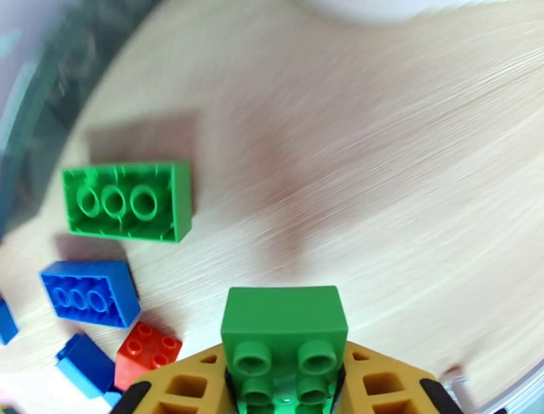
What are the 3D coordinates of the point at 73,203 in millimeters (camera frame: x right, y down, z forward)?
(-100, -5, 110)

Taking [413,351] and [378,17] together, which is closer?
[378,17]

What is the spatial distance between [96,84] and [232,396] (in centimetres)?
14.8

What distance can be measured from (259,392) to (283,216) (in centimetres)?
7.8

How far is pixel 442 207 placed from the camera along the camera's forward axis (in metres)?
0.124

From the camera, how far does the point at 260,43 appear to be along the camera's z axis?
0.107 m

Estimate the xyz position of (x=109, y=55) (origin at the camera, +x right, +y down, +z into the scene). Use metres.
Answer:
(-0.083, -0.077, 0.100)

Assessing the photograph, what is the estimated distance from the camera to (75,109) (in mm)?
109

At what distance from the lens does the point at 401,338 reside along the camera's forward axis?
0.483 ft

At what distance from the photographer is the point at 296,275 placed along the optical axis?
0.447 ft

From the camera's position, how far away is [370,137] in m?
0.117

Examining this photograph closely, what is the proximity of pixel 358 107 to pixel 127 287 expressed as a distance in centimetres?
14.2

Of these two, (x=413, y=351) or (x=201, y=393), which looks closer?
(x=201, y=393)

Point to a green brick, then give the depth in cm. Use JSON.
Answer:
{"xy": [281, 326], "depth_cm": 6.5}

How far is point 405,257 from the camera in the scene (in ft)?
0.434

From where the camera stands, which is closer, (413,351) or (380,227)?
(380,227)

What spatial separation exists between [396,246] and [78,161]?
0.172 metres

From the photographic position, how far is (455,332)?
0.147m
